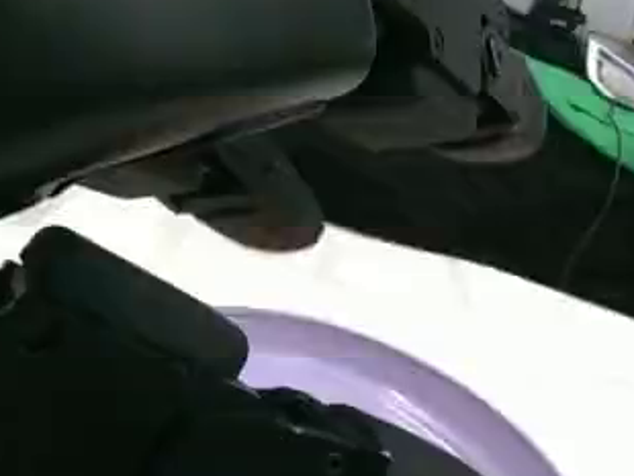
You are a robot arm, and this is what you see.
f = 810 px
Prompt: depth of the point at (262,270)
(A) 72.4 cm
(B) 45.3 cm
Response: (B)

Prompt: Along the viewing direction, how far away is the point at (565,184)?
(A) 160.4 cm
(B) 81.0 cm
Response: (B)

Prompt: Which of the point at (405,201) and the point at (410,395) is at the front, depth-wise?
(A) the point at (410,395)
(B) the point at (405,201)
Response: (A)

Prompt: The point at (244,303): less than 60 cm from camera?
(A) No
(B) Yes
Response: (B)

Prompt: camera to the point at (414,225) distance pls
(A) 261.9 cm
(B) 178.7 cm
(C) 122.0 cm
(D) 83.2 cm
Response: (D)

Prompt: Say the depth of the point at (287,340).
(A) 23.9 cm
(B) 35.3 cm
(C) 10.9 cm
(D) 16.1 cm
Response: (B)

